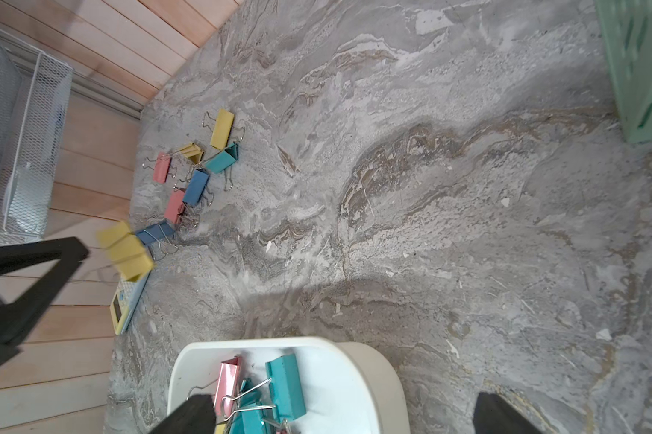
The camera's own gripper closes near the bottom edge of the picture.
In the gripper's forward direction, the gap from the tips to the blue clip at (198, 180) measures 0.368 meters.
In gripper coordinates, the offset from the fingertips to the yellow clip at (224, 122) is 0.182 meters left, 0.052 meters up and 0.385 meters forward.
